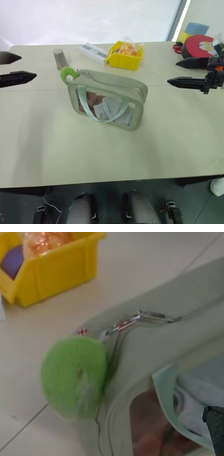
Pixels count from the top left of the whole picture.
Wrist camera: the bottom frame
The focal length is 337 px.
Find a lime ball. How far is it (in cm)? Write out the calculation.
Position in the image: (76, 377)
Opposite edges: (68, 419), (77, 335)
Apparent size = √((77 − 68)² + (419 − 335)²) = 84 px
Actual size ≈ 5.8 cm
Depth = focal length × actual size ÷ apparent size = 337 × 5.8 ÷ 84 = 23.3 cm
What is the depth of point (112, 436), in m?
0.254
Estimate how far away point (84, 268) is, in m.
0.528
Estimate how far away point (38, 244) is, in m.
0.492
